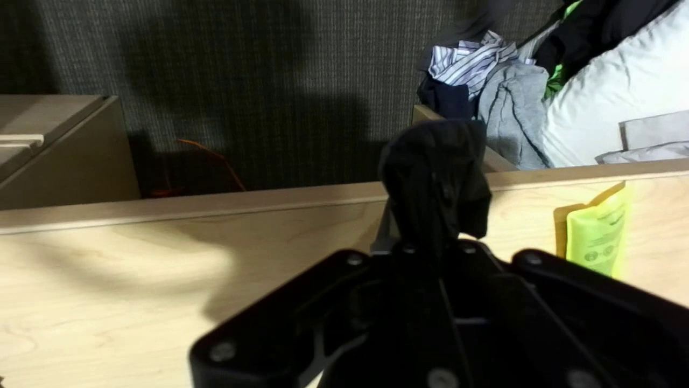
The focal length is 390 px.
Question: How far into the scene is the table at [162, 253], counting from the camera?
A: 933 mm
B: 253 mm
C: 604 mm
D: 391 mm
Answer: B: 253 mm

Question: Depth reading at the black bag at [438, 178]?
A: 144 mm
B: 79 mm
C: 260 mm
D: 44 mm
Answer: A: 144 mm

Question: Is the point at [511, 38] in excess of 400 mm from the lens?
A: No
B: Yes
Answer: B: Yes

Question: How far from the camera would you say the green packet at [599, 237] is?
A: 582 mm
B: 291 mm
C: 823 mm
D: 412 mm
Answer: B: 291 mm

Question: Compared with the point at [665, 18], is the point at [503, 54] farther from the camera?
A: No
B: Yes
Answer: B: Yes

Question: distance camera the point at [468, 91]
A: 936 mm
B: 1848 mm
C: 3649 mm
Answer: A: 936 mm

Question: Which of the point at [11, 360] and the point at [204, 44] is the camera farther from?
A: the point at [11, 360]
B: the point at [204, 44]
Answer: B: the point at [204, 44]

